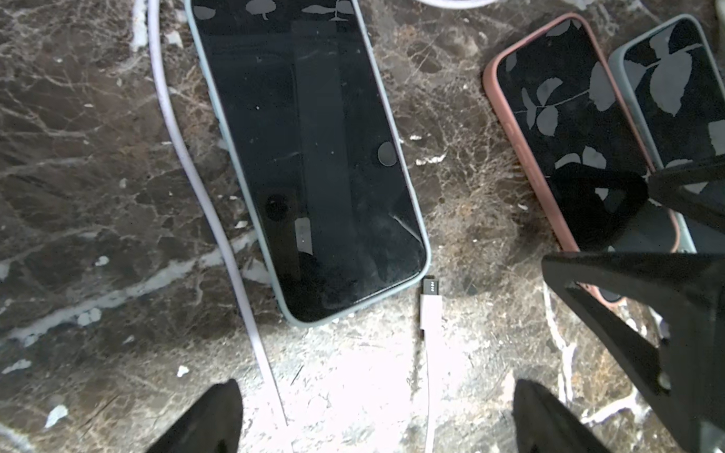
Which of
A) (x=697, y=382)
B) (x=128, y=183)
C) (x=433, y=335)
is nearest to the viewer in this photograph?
(x=697, y=382)

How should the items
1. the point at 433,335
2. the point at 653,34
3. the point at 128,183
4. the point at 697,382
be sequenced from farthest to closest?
the point at 653,34 > the point at 433,335 > the point at 128,183 > the point at 697,382

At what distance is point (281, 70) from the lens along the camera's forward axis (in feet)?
0.516

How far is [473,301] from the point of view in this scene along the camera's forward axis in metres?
0.189

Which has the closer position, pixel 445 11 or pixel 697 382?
pixel 697 382

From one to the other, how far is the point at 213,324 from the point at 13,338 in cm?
7.0

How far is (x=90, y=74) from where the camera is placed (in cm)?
14.6

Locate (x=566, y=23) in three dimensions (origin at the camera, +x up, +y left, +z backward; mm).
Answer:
(108, -117, -189)

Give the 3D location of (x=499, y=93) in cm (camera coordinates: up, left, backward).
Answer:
(6.6, -7.2, -18.0)

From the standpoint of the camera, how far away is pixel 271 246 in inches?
6.19

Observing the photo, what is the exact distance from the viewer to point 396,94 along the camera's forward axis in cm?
17.7

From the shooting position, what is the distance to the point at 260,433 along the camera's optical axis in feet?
0.542

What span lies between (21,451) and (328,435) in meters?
0.117

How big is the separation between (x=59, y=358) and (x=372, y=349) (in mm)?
127

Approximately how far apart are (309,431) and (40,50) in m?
0.188

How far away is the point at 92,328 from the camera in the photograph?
0.488 feet

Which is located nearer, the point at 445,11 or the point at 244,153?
the point at 244,153

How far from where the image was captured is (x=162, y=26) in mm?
152

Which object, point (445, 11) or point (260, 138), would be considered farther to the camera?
point (445, 11)

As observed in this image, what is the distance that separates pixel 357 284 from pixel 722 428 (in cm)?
13.0

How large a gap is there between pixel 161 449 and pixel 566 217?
196mm

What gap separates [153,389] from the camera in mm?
155

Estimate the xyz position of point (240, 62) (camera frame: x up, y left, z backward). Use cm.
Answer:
(6.8, 5.3, -15.3)
